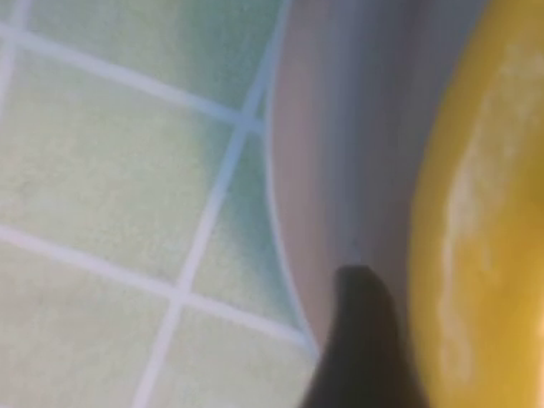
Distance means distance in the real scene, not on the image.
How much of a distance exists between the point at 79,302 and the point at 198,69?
60 millimetres

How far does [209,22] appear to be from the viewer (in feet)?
0.597

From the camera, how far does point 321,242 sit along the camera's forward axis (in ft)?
0.583

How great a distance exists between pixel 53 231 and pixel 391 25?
8.7 cm

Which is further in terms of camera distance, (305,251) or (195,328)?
(195,328)

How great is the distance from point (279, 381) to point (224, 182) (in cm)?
5.0

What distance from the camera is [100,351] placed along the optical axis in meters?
0.202

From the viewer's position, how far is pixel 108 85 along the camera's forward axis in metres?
0.186

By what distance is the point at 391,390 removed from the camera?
8.5 cm

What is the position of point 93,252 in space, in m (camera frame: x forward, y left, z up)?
(0.195, 0.040, -0.011)

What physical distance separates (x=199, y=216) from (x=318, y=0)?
5.7 centimetres

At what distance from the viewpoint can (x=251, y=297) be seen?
0.653 ft

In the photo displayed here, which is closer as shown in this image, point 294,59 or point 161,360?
point 294,59

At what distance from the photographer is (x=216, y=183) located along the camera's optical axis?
19.1 centimetres

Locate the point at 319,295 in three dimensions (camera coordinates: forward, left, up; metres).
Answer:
(0.181, -0.010, -0.019)

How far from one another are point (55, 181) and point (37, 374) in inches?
1.85

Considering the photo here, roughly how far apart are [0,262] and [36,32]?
0.172 feet

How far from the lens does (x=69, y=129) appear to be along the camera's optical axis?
188 millimetres

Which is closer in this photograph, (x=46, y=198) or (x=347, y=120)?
(x=347, y=120)

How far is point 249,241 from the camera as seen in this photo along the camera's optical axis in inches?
7.68

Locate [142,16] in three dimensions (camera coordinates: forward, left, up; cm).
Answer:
(18.2, 2.7, 4.0)
